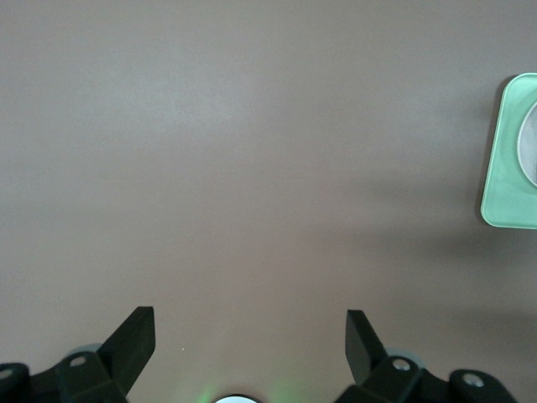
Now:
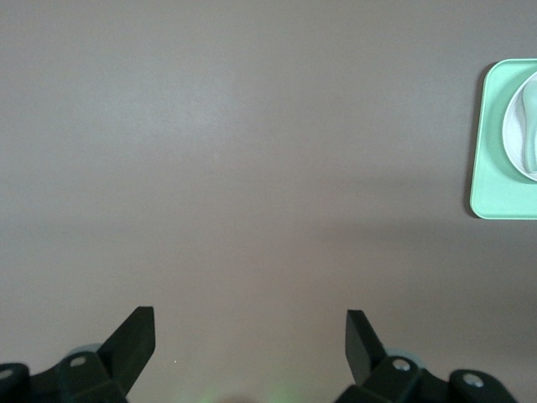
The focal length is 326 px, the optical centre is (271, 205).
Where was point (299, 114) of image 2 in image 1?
[320, 114]
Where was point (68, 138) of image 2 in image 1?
[92, 124]
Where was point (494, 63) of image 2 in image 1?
[515, 75]
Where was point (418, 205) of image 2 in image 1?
[430, 209]
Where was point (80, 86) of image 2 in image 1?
[107, 73]
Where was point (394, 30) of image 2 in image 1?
[419, 38]
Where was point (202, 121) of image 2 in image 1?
[225, 115]
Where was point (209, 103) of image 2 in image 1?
[233, 98]
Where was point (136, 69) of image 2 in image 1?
[164, 60]
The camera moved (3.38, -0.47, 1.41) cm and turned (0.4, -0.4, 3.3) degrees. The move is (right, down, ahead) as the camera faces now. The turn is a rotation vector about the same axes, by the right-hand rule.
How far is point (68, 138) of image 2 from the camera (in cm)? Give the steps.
Match in image 1: (92, 124)
Lens distortion: small
With the camera's turn undone = (92, 124) rotated by (-0.4, 0.4, -3.3) degrees = (91, 137)
Parallax in x = 91 - 68 = 23 px
Pixels from centre = 91 - 271 = -180 px
Depth = (focal length * move right - pixels from centre * move ahead) / parallax = (326 * 3.38 - (-180) * 1.41) / 23 = (1101.88 - (-253.8)) / 23 = 1355.68 / 23 = 58.9 cm
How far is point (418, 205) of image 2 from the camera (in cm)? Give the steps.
Match in image 1: (430, 209)
Lens distortion: small
With the camera's turn undone = (430, 209) rotated by (-0.4, 0.4, -3.3) degrees = (433, 202)
Parallax in x = 433 - 418 = 15 px
Pixels from centre = 433 - 271 = 162 px
Depth = (focal length * move right - pixels from centre * move ahead) / parallax = (326 * 3.38 - 162 * 1.41) / 15 = (1101.88 - 228.42) / 15 = 873.46 / 15 = 58.2 cm
